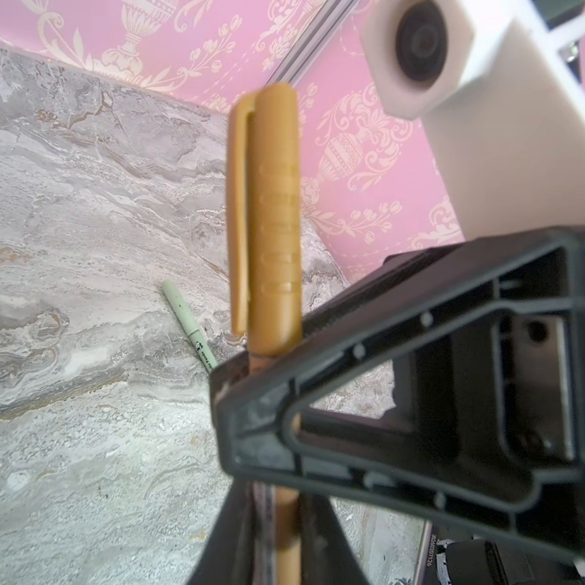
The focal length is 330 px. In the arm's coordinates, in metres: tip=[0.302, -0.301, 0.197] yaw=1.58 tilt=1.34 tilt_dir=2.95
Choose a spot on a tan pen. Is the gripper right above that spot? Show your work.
Tan pen: at (263, 159)
Going straight down, the gripper lands at: (69, 560)
Offset right in the image ≈ -0.050 m, ignoring height (the point only appears right of the landing spot because of the viewpoint)
Offset up in the image ≈ 0.036 m
Image right, in the arm's axes = (cos(yaw), sin(yaw)) = (cos(1.58), sin(1.58)) = (-0.009, 1.000)
Image up, in the arm's axes = (-sin(yaw), cos(yaw)) = (-1.000, -0.009)
Move = offset right × image right + offset up × image up = -0.050 × (-0.009, 1.000) + 0.036 × (-1.000, -0.009) = (-0.036, -0.050) m
Target = tip + move = (0.302, -0.301) + (-0.036, -0.050) = (0.266, -0.351) m
Length of the move = √((-0.036)² + (-0.050)²) = 0.062 m
Lined up (within 0.02 m)? 0.062 ≥ 0.02, so no
